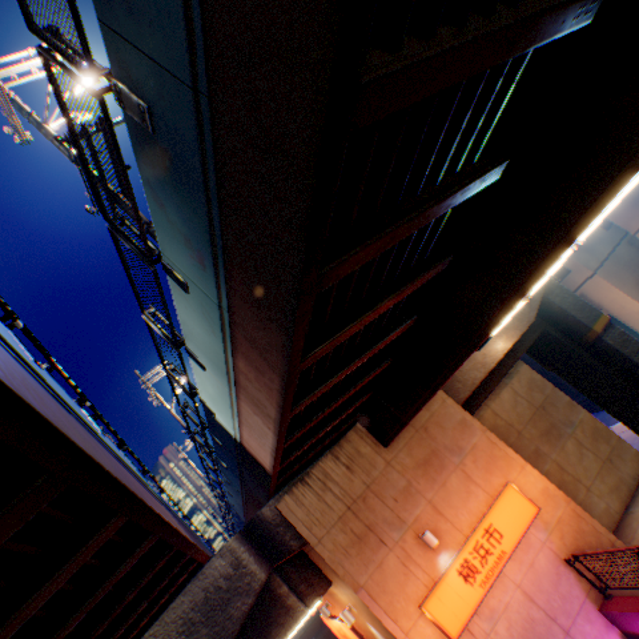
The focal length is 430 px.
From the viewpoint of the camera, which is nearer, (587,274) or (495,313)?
(495,313)

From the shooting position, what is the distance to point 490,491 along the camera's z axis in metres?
12.5

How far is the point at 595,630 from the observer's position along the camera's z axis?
426 inches

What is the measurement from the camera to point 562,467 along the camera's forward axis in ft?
53.6

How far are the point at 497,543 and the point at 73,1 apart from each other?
13771 mm

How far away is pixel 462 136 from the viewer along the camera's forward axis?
4.99m

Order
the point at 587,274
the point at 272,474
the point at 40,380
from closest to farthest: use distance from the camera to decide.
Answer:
the point at 40,380 → the point at 272,474 → the point at 587,274

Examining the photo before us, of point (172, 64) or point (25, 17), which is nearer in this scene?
point (172, 64)

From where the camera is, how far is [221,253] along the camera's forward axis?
15.3 ft

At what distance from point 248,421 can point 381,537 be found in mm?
5867

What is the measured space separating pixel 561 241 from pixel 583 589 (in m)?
10.8

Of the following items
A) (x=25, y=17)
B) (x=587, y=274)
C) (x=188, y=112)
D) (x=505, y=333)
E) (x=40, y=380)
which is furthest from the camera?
(x=587, y=274)

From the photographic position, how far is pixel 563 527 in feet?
40.0

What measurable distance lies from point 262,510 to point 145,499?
25.2 feet

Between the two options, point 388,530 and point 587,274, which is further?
point 587,274

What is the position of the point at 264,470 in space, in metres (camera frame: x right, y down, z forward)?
(-1.36, 3.70, 10.09)

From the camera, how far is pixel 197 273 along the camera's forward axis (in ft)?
17.9

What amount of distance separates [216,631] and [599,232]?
32269 millimetres

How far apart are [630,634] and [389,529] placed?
645cm

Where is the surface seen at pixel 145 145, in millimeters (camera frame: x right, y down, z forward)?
(-1777, -1751, 4401)

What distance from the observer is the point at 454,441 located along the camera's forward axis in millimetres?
13215

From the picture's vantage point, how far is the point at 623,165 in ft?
15.6

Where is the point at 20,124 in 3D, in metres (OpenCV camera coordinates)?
(-6.71, -4.33, 9.60)
